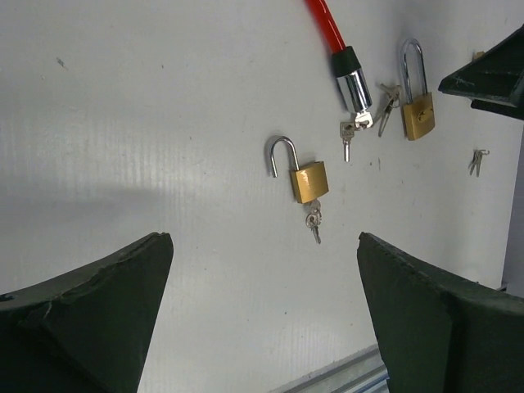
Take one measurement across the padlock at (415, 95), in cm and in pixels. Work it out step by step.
True span ≈ 11.8 cm
Edges: (409, 38), (421, 137)
Apparent span = sqrt((421 - 409)^2 + (137 - 38)^2) = 100 px
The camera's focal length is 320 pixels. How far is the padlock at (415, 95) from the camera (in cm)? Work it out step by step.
Distance from the camera = focal length * true span / apparent span = 320 * 11.8 / 100 = 37.8 cm
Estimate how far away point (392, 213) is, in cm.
40.7
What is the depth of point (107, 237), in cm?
21.2
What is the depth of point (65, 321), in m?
0.073
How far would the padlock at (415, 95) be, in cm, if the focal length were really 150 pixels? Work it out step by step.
Distance from the camera = focal length * true span / apparent span = 150 * 11.8 / 100 = 17.7 cm
